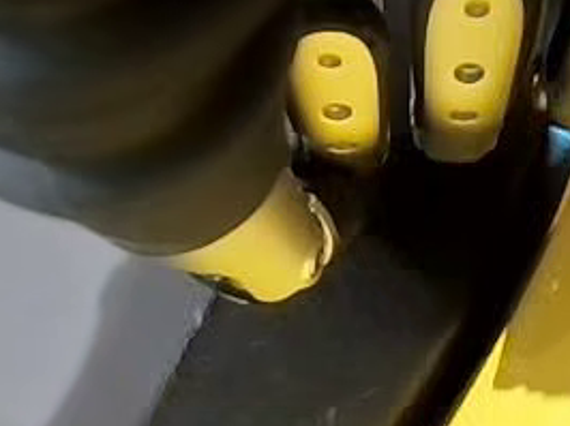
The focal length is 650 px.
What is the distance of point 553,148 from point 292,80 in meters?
0.059

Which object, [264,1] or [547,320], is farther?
[547,320]

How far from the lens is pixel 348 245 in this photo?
0.114m

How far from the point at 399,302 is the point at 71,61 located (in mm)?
82

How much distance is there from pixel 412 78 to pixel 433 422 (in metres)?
0.086

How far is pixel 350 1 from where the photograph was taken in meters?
0.077

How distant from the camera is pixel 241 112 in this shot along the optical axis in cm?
6.6

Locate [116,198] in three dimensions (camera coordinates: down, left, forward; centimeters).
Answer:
(-0.2, 1.7, 7.3)

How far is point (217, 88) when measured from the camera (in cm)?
6.4

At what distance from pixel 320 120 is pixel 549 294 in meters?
0.058

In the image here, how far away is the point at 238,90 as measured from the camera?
0.064m

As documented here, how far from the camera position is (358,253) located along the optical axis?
4.62 inches

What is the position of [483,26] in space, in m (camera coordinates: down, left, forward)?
(-0.023, -0.025, 0.077)

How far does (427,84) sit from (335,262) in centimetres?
4.0

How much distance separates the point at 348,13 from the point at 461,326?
0.073 m

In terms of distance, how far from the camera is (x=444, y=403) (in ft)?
0.458

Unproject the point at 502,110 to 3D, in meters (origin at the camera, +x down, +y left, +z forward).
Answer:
(-0.015, -0.032, 0.091)

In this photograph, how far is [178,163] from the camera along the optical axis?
0.227 feet

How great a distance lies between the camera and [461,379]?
0.141 metres
